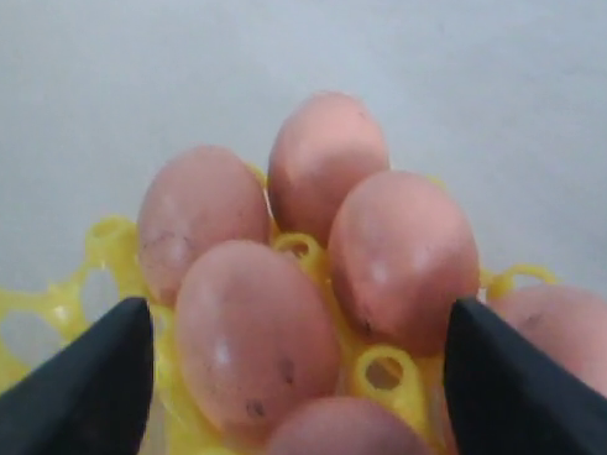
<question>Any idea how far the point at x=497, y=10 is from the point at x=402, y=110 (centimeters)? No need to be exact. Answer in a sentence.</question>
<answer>The actual distance between the point at x=497, y=10 and the point at x=402, y=110 is close to 12 cm.</answer>
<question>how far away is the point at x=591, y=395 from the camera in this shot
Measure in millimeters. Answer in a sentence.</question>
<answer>The distance between the lens and the point at x=591, y=395 is 86 mm.</answer>
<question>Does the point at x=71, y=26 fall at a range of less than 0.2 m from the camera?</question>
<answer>No.</answer>
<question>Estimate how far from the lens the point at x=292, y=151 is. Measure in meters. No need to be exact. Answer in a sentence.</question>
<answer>The estimated depth of the point at x=292, y=151 from the camera is 0.19 m.</answer>
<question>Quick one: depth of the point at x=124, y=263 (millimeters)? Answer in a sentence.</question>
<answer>Seen from the camera, the point at x=124, y=263 lies at a depth of 201 mm.</answer>
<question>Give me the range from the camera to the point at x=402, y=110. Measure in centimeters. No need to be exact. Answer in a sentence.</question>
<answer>In this image, the depth of the point at x=402, y=110 is roughly 31 cm.</answer>
